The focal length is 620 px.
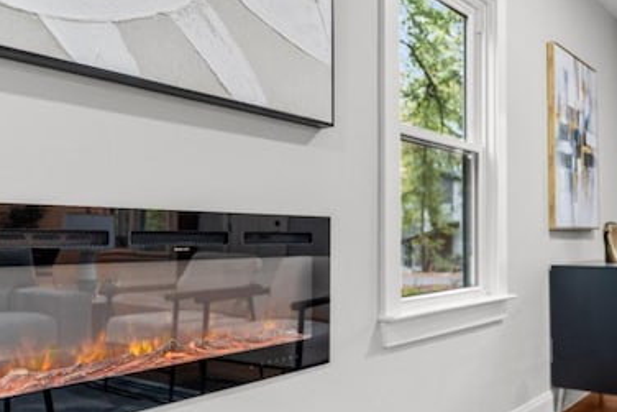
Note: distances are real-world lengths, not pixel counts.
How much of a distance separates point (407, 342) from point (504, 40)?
1602mm

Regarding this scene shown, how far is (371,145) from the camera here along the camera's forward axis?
83.5 inches

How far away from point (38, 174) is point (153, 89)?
32cm

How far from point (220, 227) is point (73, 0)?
603mm

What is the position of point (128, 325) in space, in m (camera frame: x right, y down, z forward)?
(-0.40, 0.27, 1.43)

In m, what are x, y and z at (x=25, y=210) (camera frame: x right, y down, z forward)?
(-0.54, 0.01, 1.26)

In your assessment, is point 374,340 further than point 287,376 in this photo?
Yes

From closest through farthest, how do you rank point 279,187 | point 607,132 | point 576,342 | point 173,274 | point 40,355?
point 40,355 < point 173,274 < point 279,187 < point 576,342 < point 607,132

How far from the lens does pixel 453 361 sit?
8.26ft

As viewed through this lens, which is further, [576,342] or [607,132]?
[607,132]

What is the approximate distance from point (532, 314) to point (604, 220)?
58.0 inches

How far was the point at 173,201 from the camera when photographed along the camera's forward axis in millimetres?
1519

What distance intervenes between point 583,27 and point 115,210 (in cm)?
354

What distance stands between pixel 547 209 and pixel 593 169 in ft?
2.71

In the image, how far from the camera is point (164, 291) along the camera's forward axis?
1499 millimetres

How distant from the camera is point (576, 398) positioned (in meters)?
3.58

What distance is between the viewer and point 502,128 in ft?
9.51

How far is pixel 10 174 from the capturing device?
126 cm

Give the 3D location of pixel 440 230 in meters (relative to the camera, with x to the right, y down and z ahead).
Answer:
(0.58, 0.11, 2.64)

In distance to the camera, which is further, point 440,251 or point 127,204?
point 440,251

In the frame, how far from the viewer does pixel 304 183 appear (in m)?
1.87

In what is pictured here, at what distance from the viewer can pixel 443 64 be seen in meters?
2.71

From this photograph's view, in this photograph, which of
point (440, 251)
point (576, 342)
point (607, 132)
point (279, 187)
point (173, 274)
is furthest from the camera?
point (607, 132)
